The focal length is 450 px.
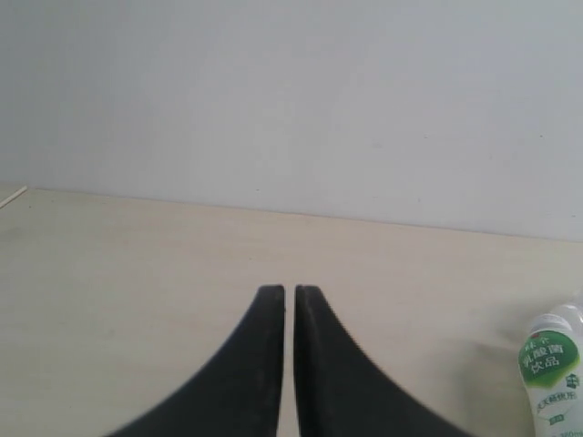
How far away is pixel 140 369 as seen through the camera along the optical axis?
388mm

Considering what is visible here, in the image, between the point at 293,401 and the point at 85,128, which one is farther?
the point at 85,128

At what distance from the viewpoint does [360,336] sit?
0.453 m

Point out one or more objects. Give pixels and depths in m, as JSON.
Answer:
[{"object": "white bottle", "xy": [555, 369], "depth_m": 0.361}]

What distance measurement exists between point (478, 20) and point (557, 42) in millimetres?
106

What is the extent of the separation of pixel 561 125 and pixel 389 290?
1.129ft

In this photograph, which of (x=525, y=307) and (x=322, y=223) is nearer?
(x=525, y=307)

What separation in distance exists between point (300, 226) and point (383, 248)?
125mm

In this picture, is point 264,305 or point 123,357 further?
point 123,357

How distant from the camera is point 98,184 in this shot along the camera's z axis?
69.5 centimetres

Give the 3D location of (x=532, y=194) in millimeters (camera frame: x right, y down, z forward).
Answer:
(363, -6, 677)

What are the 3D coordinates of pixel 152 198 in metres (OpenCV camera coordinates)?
(-0.215, -0.001, 0.703)

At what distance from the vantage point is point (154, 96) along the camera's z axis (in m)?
0.627

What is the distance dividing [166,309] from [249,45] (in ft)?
1.142

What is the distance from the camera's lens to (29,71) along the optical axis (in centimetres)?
61.7

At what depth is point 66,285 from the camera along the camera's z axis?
0.484 m

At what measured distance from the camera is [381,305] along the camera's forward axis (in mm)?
506

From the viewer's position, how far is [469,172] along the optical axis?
664 mm
